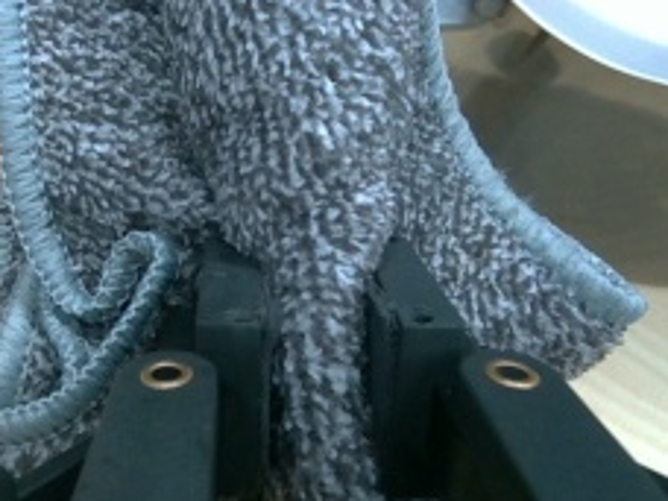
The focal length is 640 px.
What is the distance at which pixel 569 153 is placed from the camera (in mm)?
228

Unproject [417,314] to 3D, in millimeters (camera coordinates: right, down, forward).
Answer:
(9, 7, 77)

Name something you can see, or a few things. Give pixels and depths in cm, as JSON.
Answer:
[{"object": "grey towel", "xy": [256, 68], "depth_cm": 8.4}]

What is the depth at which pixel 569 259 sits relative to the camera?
10.1 cm

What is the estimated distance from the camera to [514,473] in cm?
5.9

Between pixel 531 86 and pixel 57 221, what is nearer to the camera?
pixel 57 221

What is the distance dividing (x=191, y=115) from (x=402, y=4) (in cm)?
3.3

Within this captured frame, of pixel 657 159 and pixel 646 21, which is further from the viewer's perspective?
pixel 657 159

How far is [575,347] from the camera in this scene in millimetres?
102

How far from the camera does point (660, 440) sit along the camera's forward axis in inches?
10.74

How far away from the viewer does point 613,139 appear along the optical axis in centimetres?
22.2

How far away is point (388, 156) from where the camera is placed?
88 millimetres

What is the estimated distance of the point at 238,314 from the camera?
0.074m

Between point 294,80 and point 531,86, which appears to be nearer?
point 294,80

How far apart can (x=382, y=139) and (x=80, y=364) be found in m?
0.050

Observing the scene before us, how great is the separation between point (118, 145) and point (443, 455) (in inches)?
2.28

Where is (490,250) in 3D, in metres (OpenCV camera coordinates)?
(0.023, 0.000, 0.100)
